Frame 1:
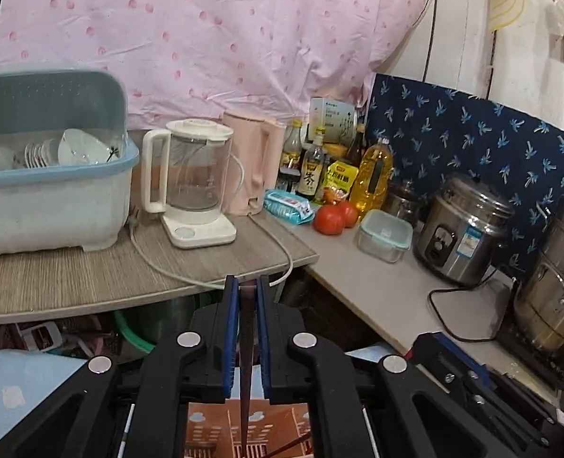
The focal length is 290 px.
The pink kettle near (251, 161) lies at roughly 65 centimeters from the camera.
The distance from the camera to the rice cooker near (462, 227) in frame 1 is 64 centimeters.
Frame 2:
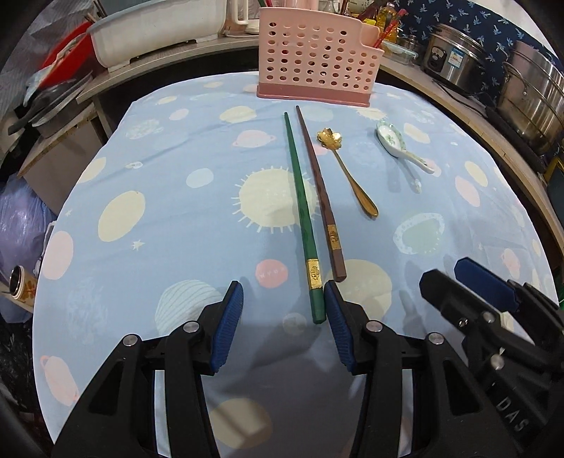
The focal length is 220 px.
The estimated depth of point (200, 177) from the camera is 18 centimeters.
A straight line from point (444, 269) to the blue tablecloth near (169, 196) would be 24 centimeters long.
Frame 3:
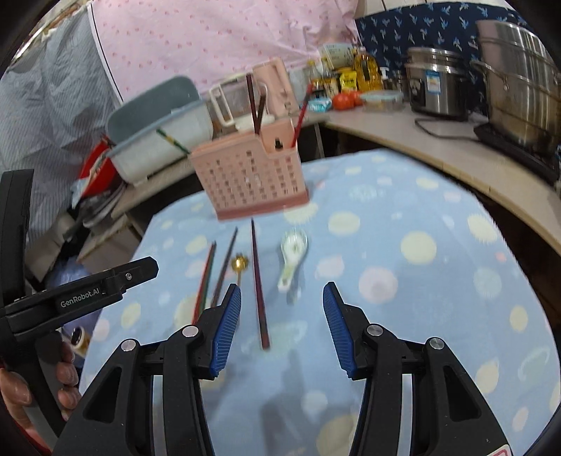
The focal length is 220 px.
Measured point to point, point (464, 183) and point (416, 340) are 34 centimeters apart.
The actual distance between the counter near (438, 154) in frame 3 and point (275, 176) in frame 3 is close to 35 centimeters.
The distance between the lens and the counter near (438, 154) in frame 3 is 35 centimeters.
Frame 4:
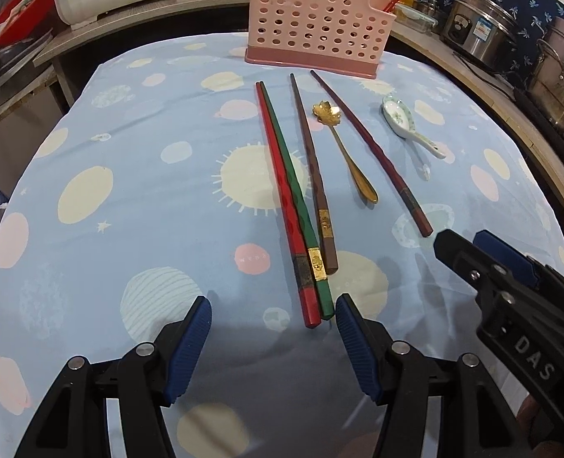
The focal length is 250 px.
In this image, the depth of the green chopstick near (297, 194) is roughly 16 centimeters.
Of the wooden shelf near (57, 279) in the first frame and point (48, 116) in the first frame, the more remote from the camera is point (48, 116) in the first frame.
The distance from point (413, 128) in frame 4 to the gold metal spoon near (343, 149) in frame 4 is 10 centimeters.
